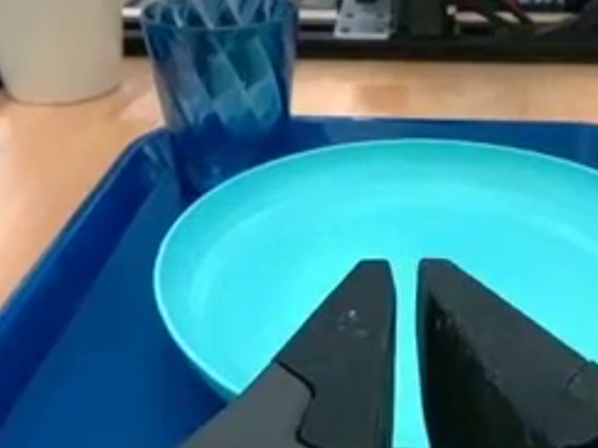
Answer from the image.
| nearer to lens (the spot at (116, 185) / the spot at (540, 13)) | The spot at (116, 185) |
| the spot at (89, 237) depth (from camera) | 408 mm |
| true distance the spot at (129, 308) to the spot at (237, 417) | 331 mm |
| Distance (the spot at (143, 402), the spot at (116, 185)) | 155 mm |
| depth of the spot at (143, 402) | 331 mm |
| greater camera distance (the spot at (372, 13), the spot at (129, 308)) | The spot at (372, 13) |
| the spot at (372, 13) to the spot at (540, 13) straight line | 177 mm |
